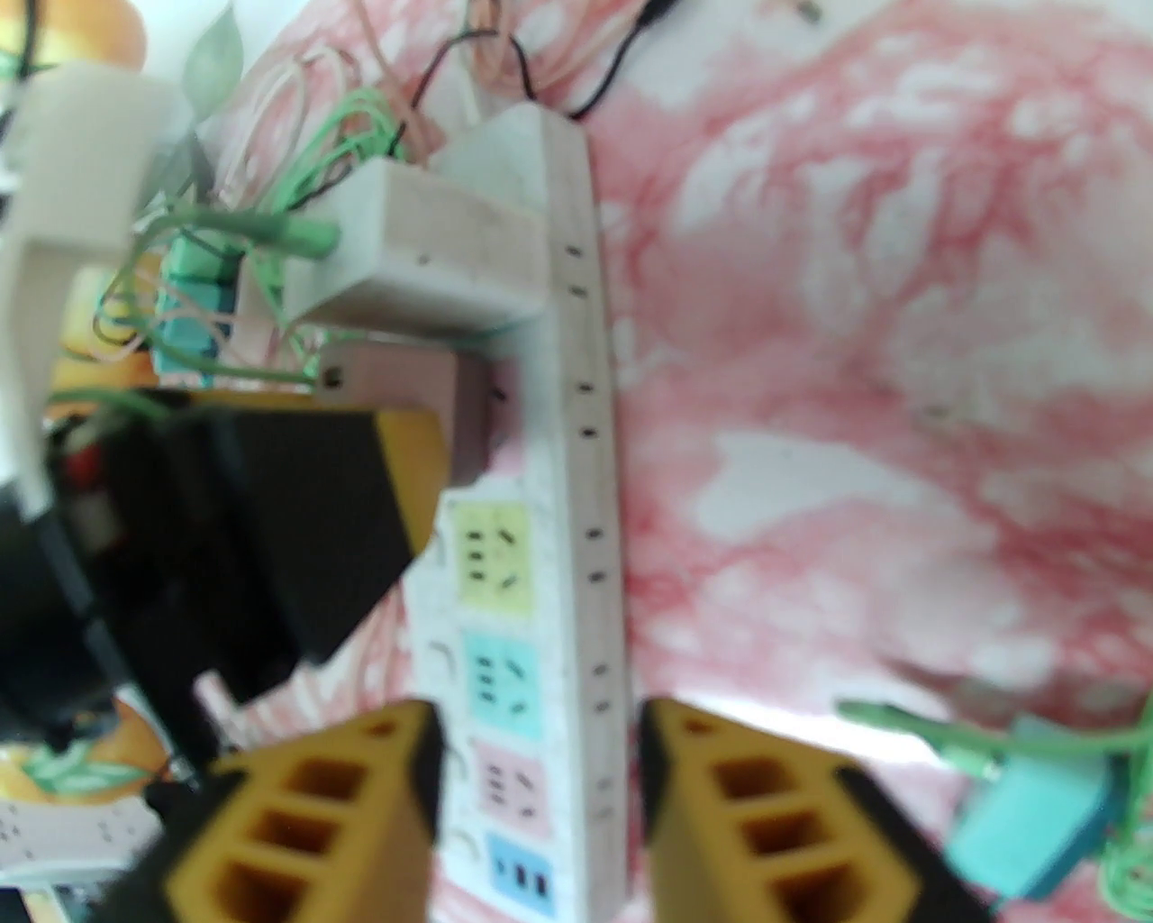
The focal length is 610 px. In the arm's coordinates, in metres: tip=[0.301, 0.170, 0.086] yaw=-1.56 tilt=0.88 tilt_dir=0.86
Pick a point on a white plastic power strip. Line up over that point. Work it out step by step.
White plastic power strip: pixel (526, 678)
Spot straight below the gripper: (759, 626)
Offset right in the picture: about -0.061 m
Offset up in the picture: about -0.018 m
Picture right, in the arm's axes = (cos(yaw), sin(yaw)) = (cos(-1.56), sin(-1.56)) = (0.011, -1.000)
Picture up, in the arm's axes = (-sin(yaw), cos(yaw)) = (1.000, 0.011)
Move = offset right * picture right + offset up * picture up = -0.061 * (0.011, -1.000) + (-0.018) * (1.000, 0.011) = (-0.019, 0.061) m
Target = tip + move = (0.301, 0.170) + (-0.019, 0.061) = (0.282, 0.231) m
Length of the move = sqrt((-0.019)^2 + 0.061^2) = 0.064 m
Lined up before the move (within 0.02 m)? 0.064 >= 0.02, so no
